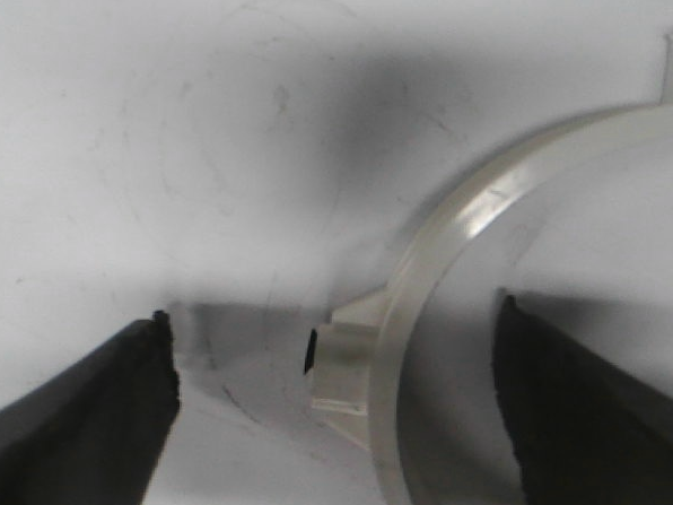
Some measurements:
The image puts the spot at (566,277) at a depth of 125 millimetres.
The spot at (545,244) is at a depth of 124 millimetres.
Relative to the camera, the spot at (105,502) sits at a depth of 86 millimetres.
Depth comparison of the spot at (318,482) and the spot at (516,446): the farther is the spot at (318,482).
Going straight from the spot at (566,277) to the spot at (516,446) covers 39 millimetres.
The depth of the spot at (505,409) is 113 millimetres.
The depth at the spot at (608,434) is 82 millimetres.
